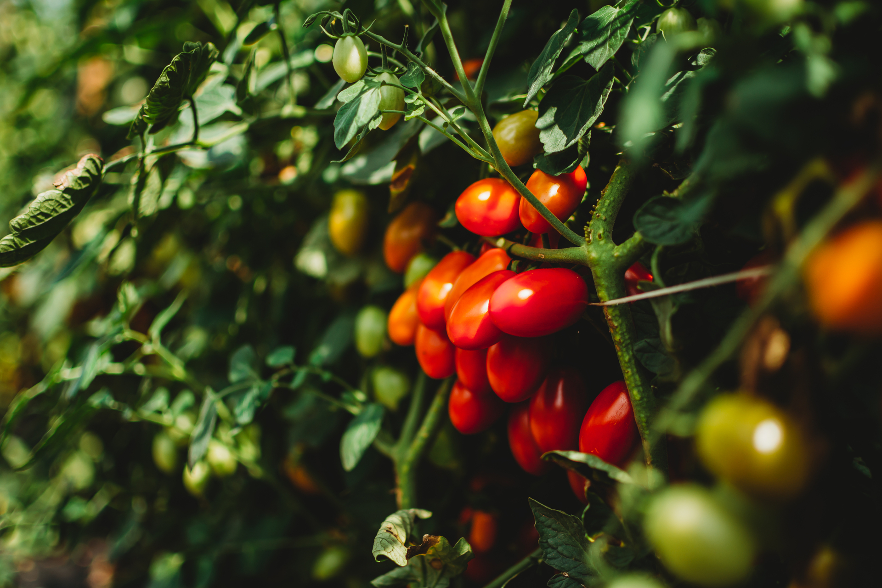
[request] how long is the green tomato near [390, 99] actually, not in the image
Answer in inches. Answer in JSON.
[reply] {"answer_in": 1.1}
[request] What is the direct line distance between the red tomato near [539, 302] and the yellow-green tomato near [752, 446]? Answer in inches. Answer in JSON.
[reply] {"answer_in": 4.6}
[request] The red tomato near [539, 302] width? Answer in inches. Answer in JSON.
[reply] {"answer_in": 1.2}
[request] Length of the red tomato near [539, 302] (longest side)? Answer in inches. Answer in JSON.
[reply] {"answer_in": 1.9}
[request] From the camera's point of view, is the yellow-green tomato near [752, 446] or the red tomato near [539, 302] farther away? Answer in JSON.
[reply] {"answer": "red tomato"}
[request] What is the longest measurement of the yellow-green tomato near [752, 446]? Answer in inches. Answer in JSON.
[reply] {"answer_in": 1.4}
[request] If I'm looking through this camera, how far away is the green tomato near [390, 99]? Answer in inches. Answer in JSON.
[reply] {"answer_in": 11.3}
[request] Can you tell how far the tomato leaf near [549, 57] is from the camera? Answer in inches. Answer in JSON.
[reply] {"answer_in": 11.4}
